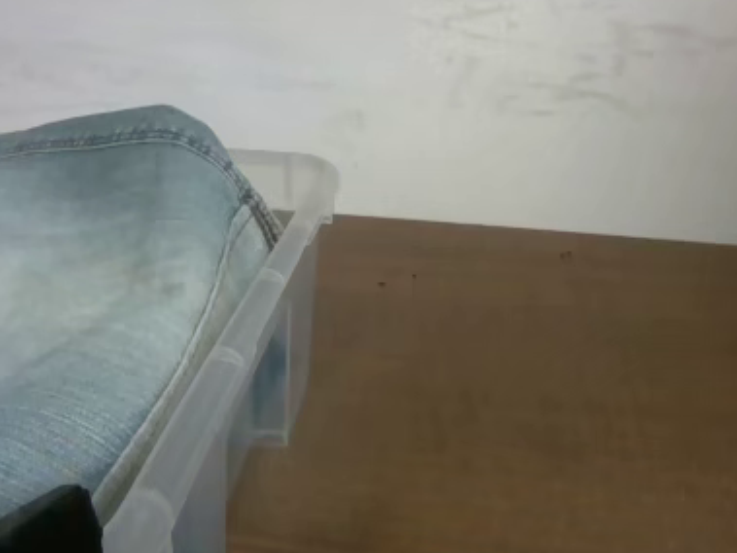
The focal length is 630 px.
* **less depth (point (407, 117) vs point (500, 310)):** Point (500, 310)
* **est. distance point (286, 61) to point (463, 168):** 19 cm
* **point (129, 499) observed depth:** 14 cm
